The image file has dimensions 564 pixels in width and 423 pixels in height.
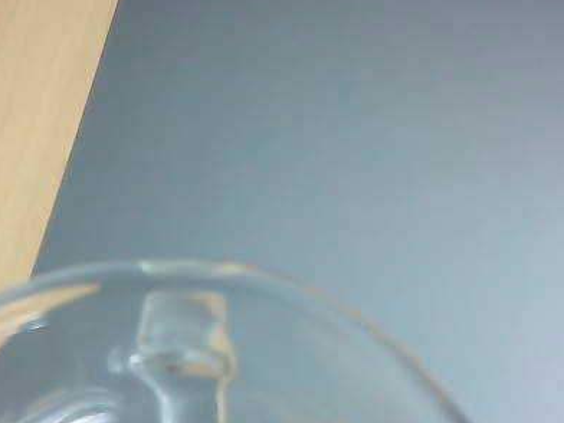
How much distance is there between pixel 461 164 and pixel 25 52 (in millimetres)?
530

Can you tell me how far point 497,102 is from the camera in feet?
2.785

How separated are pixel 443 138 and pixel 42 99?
495mm

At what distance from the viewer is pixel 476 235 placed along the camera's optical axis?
0.790 m

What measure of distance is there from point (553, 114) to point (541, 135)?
3.4cm

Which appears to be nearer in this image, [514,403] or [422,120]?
[514,403]

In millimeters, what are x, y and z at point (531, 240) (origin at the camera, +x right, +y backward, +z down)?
(293, -784, 35)

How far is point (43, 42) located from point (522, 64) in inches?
23.79

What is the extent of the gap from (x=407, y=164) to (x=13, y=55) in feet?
1.623

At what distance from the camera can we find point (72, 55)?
606 mm

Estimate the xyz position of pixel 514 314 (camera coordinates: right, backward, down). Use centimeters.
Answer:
(26.3, -75.5, 11.7)

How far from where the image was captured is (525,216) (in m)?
0.795

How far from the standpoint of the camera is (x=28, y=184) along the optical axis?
56.9 centimetres

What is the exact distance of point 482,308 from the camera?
759 mm

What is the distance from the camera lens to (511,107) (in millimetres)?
845

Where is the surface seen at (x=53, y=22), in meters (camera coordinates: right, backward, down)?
(-0.196, -0.557, -0.162)

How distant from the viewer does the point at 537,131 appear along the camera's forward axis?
0.831m

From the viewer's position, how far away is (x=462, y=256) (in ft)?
2.567

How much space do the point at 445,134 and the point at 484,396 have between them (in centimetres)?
32.1
